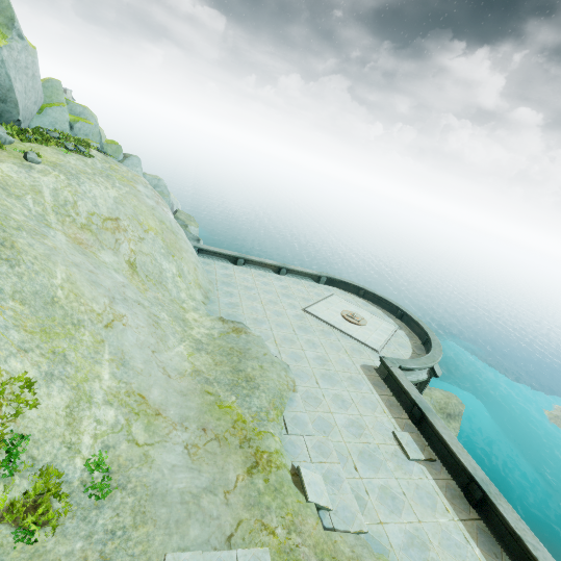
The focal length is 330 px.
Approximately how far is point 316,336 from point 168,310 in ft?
29.2

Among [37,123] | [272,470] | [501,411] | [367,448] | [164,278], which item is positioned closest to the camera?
[272,470]

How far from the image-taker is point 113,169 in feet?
67.1

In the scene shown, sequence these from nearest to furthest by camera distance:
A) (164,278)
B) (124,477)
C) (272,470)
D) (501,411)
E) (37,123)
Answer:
1. (124,477)
2. (272,470)
3. (164,278)
4. (37,123)
5. (501,411)

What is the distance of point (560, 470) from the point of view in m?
36.4

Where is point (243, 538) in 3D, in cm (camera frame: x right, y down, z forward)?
(-92, 629, 808)

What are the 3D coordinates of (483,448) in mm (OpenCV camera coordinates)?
(22210, 18352, 36424)

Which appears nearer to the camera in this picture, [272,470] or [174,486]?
[174,486]

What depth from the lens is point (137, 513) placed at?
781cm

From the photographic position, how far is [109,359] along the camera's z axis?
35.2 ft

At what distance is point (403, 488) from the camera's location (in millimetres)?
11755

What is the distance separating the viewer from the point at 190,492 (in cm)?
869

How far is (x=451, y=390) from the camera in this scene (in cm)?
4198

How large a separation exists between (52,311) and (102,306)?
5.99 ft

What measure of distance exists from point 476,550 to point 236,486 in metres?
7.97

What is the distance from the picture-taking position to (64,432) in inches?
330

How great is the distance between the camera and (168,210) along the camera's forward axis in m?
21.7

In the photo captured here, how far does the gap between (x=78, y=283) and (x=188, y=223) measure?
710 inches

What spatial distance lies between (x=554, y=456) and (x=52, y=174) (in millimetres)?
53669

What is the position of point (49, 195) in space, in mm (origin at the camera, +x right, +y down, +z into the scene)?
(-9750, -3598, 14045)

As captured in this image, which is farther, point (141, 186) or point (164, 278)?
point (141, 186)

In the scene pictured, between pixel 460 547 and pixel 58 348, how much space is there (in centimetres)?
1357

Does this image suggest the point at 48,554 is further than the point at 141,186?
No
